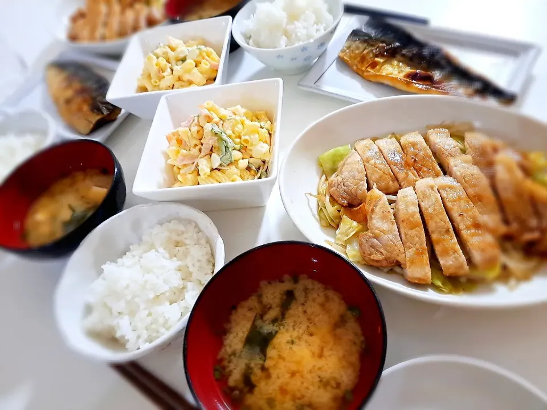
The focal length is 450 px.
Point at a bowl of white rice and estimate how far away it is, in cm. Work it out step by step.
Pixel: (136, 281)
Edge pixels: (68, 344), (207, 216)
Size in pixels = √((207 − 68)² + (344 − 216)²) = 189 px
True size ≈ 11.6 cm
Distance from the camera = focal length × true size ÷ size in pixels = 450 × 11.6 ÷ 189 = 27.6 cm
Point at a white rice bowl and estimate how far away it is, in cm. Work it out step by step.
Pixel: (150, 286)
Edge pixels: (97, 336), (204, 233)
Size in pixels = √((204 − 97)² + (336 − 233)²) = 149 px
True size ≈ 8.9 cm
Distance from the camera = focal length × true size ÷ size in pixels = 450 × 8.9 ÷ 149 = 26.9 cm
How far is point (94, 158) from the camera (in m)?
0.314
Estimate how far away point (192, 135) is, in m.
0.324
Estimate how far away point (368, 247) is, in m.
0.266
